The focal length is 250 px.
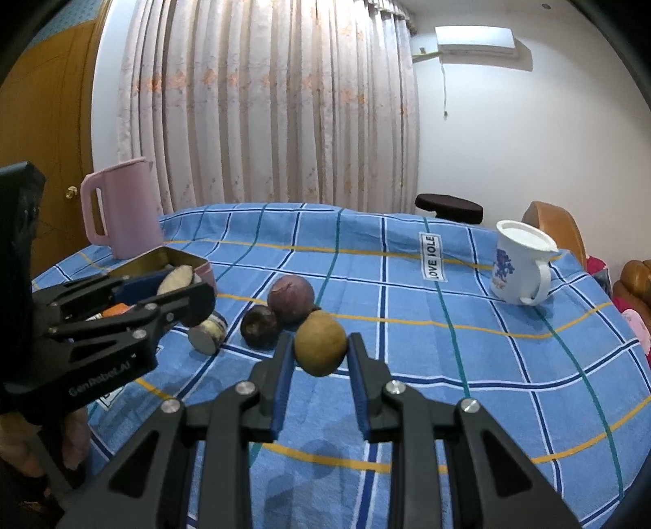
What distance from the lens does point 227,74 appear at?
0.883m

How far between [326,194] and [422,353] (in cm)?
150.7

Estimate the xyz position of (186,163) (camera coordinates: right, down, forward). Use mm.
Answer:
(-606, -533, 948)

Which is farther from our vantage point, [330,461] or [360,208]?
[360,208]

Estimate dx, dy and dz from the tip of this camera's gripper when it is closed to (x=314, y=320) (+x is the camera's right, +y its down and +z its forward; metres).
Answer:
(-0.003, -0.017, -0.014)

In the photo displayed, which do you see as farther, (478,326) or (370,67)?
(370,67)

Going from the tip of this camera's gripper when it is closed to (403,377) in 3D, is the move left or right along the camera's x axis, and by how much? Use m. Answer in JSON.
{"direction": "right", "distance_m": 0.069}

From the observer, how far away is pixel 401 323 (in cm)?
24.9

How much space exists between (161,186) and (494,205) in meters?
2.637

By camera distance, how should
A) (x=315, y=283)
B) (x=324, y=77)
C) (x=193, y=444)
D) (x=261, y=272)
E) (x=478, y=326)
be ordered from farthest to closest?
(x=324, y=77), (x=261, y=272), (x=315, y=283), (x=478, y=326), (x=193, y=444)

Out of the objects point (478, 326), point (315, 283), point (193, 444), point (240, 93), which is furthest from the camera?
point (240, 93)

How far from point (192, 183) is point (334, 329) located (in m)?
1.184

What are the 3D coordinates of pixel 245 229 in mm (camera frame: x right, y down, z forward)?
(-143, -97, 467)

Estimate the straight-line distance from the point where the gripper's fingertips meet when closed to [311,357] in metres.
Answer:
0.022

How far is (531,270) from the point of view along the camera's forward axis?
0.232 metres

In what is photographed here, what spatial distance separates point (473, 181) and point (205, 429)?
2655 mm

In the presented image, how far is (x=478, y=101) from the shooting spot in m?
1.537

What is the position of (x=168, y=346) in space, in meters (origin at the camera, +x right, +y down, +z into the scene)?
(-0.156, 0.071, 0.219)

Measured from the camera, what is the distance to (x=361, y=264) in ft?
1.219

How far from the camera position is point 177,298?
0.131 meters

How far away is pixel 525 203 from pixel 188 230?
260.8 centimetres

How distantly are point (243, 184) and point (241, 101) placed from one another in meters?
0.486

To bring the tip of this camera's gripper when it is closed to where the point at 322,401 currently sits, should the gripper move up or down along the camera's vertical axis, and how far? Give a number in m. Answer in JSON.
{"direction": "down", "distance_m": 0.056}

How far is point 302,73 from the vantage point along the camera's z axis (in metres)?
1.091

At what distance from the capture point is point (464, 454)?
0.152 ft

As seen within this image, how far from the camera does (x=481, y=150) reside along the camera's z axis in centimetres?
177.1

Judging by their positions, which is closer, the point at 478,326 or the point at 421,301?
the point at 478,326
